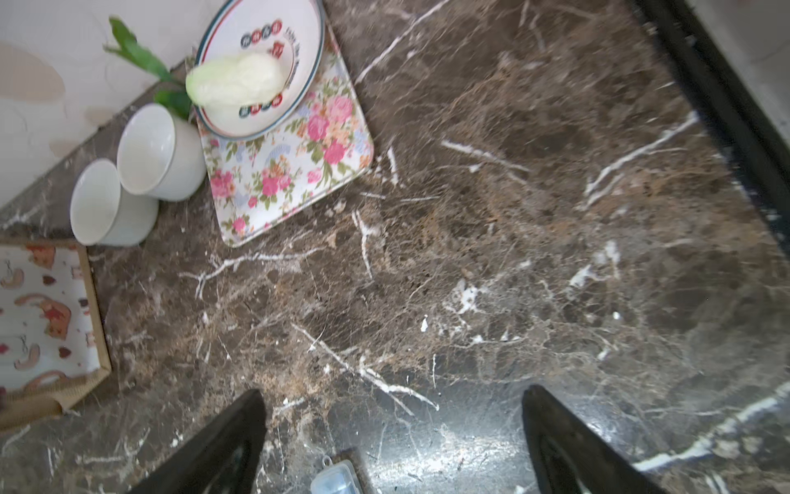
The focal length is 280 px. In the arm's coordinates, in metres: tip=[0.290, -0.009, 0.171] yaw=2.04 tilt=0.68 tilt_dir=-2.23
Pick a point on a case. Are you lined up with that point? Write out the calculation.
Case: at (336, 476)
Going straight down, the gripper lands at: (455, 332)
Gap right in the image: about -0.108 m
Gap up in the image: about -0.126 m
Image right, in the arm's axes = (cos(yaw), sin(yaw)) = (cos(2.04), sin(2.04)) = (-0.452, 0.892)
Image up, in the arm's axes = (-sin(yaw), cos(yaw)) = (-0.892, -0.452)
Move = gap right * image right + gap up * image up = -0.108 * (-0.452, 0.892) + (-0.126) * (-0.892, -0.452) = (0.161, -0.039) m
Target = tip + move = (0.290, -0.009) + (0.161, -0.039) = (0.451, -0.048) m
Length of the move = sqrt(0.161^2 + (-0.039)^2) = 0.166 m
Lined up (within 0.02 m)? 0.166 >= 0.02, so no
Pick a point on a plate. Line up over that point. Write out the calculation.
Plate: at (299, 64)
Going straight down, the gripper lands at: (455, 332)
Gap right in the image: about -0.173 m
Gap up in the image: about 0.280 m
Image right, in the arm's axes = (cos(yaw), sin(yaw)) = (cos(2.04), sin(2.04)) = (-0.452, 0.892)
Image up, in the arm's axes = (-sin(yaw), cos(yaw)) = (-0.892, -0.452)
Move = gap right * image right + gap up * image up = -0.173 * (-0.452, 0.892) + 0.280 * (-0.892, -0.452) = (-0.172, -0.281) m
Target = tip + move = (0.290, -0.009) + (-0.172, -0.281) = (0.118, -0.290) m
Length of the move = sqrt((-0.172)^2 + (-0.281)^2) = 0.329 m
Lined up before moving (within 0.02 m)? 0.329 >= 0.02, so no
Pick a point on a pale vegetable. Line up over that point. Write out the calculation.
Pale vegetable: at (239, 81)
Going straight down, the gripper lands at: (455, 332)
Gap right in the image: about -0.222 m
Gap up in the image: about 0.245 m
Image right, in the arm's axes = (cos(yaw), sin(yaw)) = (cos(2.04), sin(2.04)) = (-0.452, 0.892)
Image up, in the arm's axes = (-sin(yaw), cos(yaw)) = (-0.892, -0.452)
Move = gap right * image right + gap up * image up = -0.222 * (-0.452, 0.892) + 0.245 * (-0.892, -0.452) = (-0.118, -0.309) m
Target = tip + move = (0.290, -0.009) + (-0.118, -0.309) = (0.172, -0.318) m
Length of the move = sqrt((-0.118)^2 + (-0.309)^2) = 0.331 m
Lined up before moving (within 0.02 m)? 0.331 >= 0.02, so no
